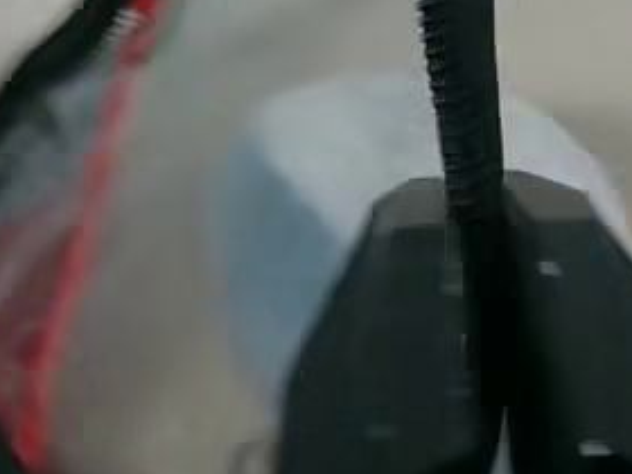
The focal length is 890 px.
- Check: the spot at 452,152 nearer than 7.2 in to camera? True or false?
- true
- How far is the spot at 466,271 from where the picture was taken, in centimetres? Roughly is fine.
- Approximately 7 cm.
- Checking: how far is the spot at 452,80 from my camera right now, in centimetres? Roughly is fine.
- About 8 cm from the camera.
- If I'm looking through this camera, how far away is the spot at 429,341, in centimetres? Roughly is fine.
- That's 7 cm.
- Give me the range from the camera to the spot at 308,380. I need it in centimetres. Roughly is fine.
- I'd say 7 cm.
